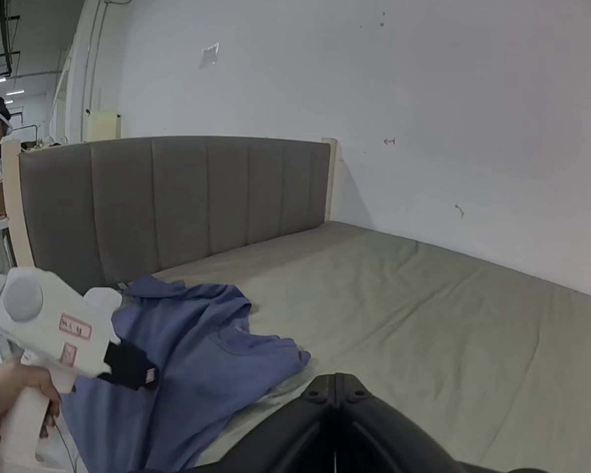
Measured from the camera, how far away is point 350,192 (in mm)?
1231

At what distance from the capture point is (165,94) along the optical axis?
216.1cm

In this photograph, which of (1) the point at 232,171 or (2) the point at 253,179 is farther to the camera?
(2) the point at 253,179

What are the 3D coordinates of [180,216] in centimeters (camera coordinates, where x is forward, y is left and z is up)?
(72.4, 31.2, 5.7)

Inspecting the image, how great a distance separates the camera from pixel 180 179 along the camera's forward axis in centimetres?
70.0

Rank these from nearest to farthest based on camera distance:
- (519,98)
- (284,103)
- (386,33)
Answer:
(519,98) → (386,33) → (284,103)

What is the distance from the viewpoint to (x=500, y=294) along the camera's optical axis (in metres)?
0.621

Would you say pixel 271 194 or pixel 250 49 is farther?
pixel 250 49

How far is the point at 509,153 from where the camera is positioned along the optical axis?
0.771m

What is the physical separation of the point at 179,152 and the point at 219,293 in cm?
37.8

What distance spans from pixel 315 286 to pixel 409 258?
1.249ft

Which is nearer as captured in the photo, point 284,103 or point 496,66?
point 496,66

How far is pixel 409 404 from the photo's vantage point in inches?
12.44

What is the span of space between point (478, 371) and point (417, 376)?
11.8 centimetres

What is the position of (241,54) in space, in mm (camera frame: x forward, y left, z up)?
(1501, 363, 1124)

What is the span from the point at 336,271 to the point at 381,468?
0.692 meters

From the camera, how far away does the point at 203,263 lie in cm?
76.8

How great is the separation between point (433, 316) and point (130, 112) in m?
3.541

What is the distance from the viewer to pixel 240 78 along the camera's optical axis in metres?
1.543

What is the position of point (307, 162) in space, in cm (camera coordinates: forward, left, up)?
(108.0, -4.1, 29.0)

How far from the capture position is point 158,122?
2.301 m

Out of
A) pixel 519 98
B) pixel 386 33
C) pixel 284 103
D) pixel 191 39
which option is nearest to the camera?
pixel 519 98

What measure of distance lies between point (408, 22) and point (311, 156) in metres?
0.725
